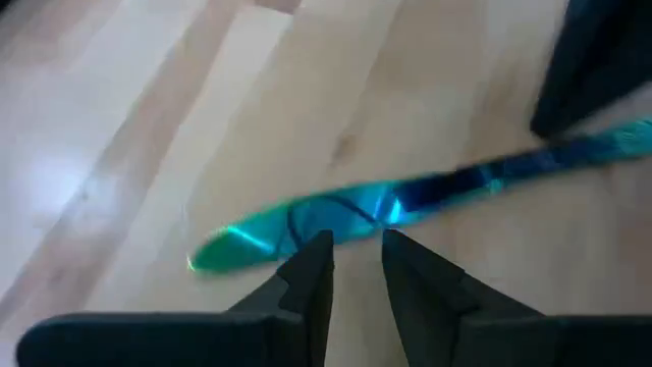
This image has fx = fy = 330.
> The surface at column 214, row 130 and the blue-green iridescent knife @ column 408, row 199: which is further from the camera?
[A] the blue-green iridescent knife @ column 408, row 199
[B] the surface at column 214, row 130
B
